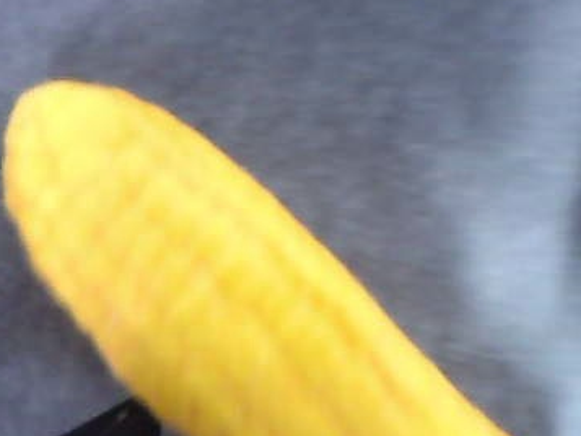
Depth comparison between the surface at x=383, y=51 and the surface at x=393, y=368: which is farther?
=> The surface at x=383, y=51
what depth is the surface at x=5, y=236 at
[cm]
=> Approximately 14.5cm
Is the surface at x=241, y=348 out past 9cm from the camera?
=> Yes
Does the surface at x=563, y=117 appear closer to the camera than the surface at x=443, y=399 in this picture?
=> No
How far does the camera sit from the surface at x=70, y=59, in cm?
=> Approximately 14.4cm
